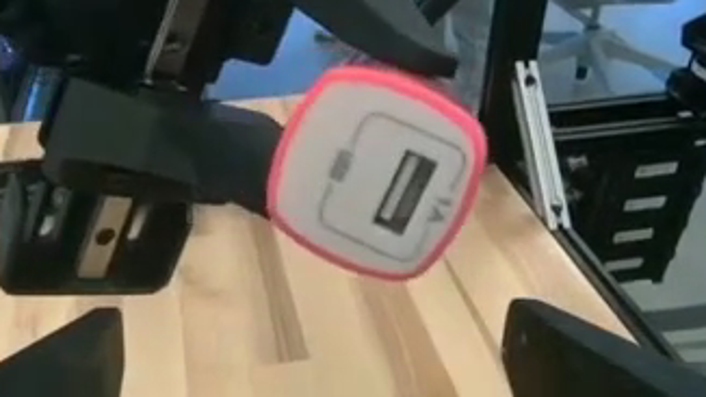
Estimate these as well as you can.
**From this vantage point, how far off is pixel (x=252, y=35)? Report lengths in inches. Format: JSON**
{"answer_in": 7.6}

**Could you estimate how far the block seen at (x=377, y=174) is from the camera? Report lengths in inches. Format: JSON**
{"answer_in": 4.0}

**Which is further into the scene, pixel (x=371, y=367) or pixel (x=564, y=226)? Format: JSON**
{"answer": "pixel (x=564, y=226)"}

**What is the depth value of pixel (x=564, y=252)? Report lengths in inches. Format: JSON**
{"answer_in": 24.0}

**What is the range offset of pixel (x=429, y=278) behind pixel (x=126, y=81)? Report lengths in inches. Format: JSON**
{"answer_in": 15.8}

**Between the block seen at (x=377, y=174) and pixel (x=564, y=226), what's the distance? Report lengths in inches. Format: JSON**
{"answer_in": 22.2}

